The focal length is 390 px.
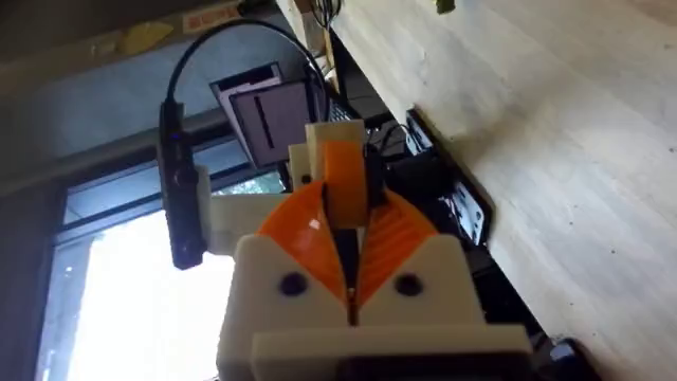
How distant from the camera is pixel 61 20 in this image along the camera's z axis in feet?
9.690

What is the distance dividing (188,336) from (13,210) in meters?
1.818

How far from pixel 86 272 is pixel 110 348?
0.679 meters

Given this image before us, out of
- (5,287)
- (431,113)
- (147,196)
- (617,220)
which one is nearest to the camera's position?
(617,220)

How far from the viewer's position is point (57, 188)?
337.5 cm

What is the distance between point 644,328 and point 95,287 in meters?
3.494

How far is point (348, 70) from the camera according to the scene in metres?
1.305

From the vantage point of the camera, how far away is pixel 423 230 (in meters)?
0.167

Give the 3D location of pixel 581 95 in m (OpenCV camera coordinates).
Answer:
(0.157, -0.059, 0.254)

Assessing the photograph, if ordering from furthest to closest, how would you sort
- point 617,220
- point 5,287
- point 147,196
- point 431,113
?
point 147,196
point 5,287
point 431,113
point 617,220

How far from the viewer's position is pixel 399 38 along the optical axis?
52.1 centimetres

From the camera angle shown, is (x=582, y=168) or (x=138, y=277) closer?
(x=582, y=168)

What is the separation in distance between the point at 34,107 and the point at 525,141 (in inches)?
147.79

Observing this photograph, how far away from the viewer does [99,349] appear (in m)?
2.715

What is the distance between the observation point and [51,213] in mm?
3313

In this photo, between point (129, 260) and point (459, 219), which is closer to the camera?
point (459, 219)

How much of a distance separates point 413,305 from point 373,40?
56.7 centimetres

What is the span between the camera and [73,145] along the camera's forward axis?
3298 millimetres

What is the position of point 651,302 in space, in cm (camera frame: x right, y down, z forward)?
(20.2, 7.7, 25.2)

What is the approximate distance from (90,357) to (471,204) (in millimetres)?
3169

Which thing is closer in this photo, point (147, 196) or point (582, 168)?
point (582, 168)

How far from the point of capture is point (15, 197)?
3.179m

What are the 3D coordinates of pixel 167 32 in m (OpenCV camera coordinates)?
(-1.369, -1.198, 3.020)
